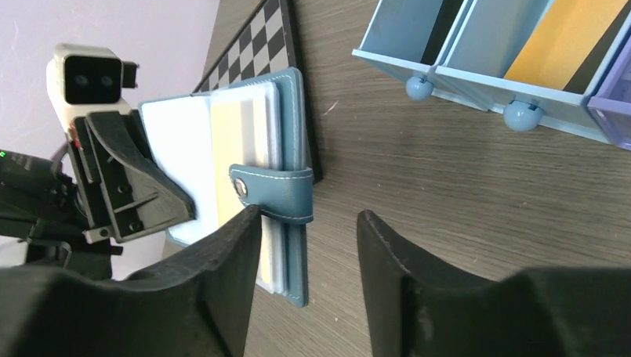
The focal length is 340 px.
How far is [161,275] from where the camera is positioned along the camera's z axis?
0.073 m

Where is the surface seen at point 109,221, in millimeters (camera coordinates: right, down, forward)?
(-158, 33, 257)

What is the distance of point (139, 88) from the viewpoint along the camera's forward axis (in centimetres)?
68.4

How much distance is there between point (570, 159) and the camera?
0.198 meters

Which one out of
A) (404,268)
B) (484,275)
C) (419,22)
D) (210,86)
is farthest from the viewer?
(210,86)

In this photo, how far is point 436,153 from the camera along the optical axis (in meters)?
0.266

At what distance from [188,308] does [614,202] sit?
0.219 m

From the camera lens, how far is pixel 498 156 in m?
0.229

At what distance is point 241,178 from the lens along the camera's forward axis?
152 millimetres

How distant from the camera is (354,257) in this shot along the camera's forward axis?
0.311m

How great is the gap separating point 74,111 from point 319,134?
0.737ft

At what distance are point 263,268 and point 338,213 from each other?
18.8 cm

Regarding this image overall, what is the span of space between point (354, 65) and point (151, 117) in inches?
8.40

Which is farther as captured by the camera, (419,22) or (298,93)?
(419,22)

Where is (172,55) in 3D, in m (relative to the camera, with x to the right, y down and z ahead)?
(-0.302, -0.259, 0.711)

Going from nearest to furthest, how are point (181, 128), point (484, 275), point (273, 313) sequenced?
1. point (181, 128)
2. point (484, 275)
3. point (273, 313)

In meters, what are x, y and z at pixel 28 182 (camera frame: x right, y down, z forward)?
(-0.240, 0.003, 0.280)

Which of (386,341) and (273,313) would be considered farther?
(273,313)

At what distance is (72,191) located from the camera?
0.306 m

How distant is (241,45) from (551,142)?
448 mm

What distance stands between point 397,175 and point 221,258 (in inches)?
8.83

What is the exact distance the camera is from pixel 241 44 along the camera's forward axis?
524 mm

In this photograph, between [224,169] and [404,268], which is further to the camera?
[224,169]
